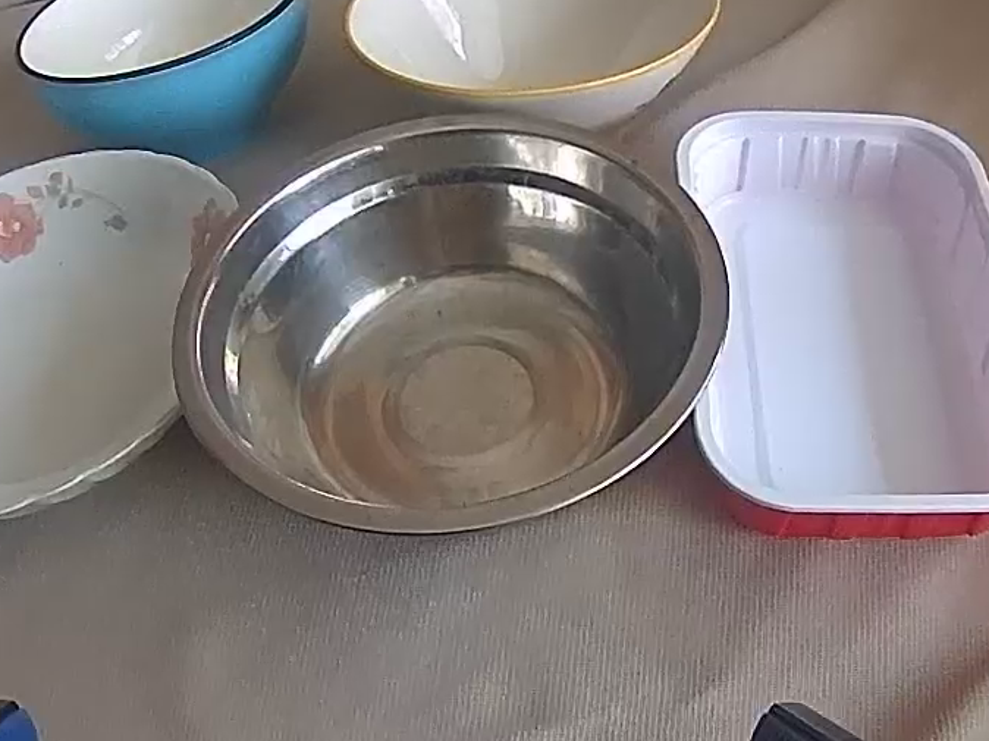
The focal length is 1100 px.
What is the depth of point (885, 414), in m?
0.344
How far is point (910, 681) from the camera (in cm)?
29.2
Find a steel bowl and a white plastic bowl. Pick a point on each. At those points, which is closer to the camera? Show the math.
Steel bowl: at (462, 326), depth ~ 40.0 cm
White plastic bowl: at (552, 21), depth ~ 47.0 cm
Depths: 40.0 < 47.0
Answer: steel bowl
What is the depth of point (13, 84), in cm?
60.0
